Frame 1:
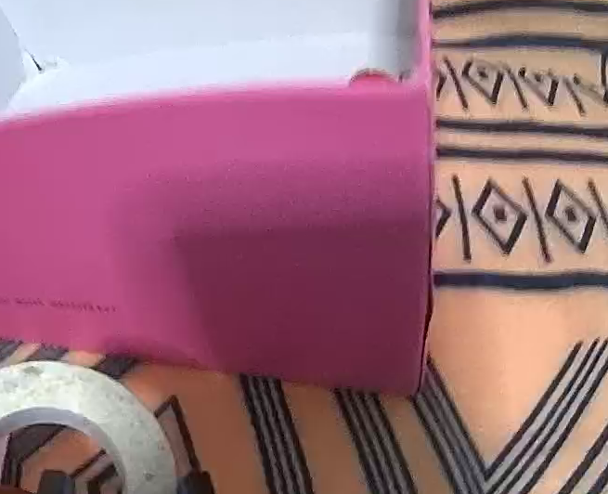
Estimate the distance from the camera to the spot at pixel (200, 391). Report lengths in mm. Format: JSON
{"result_mm": 183}
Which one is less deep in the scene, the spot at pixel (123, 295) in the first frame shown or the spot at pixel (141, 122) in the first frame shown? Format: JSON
{"result": "spot at pixel (141, 122) in the first frame shown"}
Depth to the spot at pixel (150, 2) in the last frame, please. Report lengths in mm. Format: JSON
{"result_mm": 339}
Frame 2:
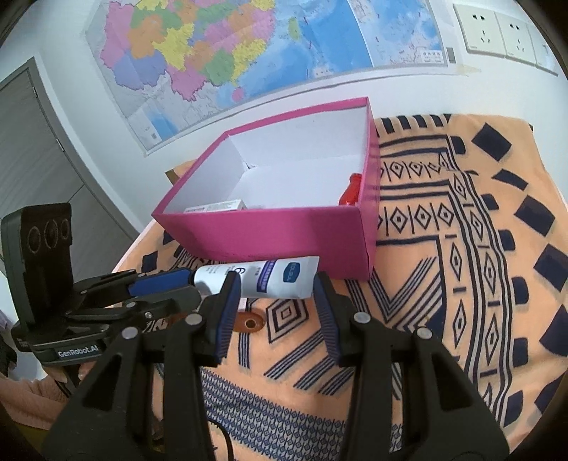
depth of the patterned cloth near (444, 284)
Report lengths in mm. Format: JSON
{"result_mm": 157}
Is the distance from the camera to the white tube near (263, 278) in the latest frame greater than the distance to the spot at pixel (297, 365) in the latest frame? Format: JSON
{"result": false}
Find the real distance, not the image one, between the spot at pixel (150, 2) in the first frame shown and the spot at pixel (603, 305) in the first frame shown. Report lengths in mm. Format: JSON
{"result_mm": 306}
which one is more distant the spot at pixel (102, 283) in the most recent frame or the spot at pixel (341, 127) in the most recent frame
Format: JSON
{"result": "spot at pixel (341, 127) in the most recent frame"}
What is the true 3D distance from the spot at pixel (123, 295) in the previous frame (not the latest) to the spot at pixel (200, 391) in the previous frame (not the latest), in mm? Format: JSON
{"result_mm": 43}
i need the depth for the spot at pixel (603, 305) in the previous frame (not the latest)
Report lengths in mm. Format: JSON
{"result_mm": 185}
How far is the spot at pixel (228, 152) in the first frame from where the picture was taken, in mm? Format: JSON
{"result_mm": 117}
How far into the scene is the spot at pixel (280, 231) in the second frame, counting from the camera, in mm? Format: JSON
{"result_mm": 190}
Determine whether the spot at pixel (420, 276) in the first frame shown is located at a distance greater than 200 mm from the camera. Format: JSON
{"result": false}
